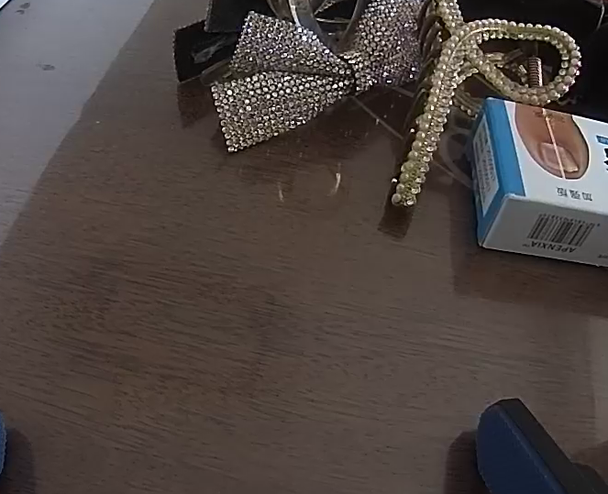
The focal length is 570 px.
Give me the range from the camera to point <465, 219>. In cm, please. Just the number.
15.6
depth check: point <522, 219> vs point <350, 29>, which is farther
point <350, 29>
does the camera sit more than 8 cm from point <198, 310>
yes
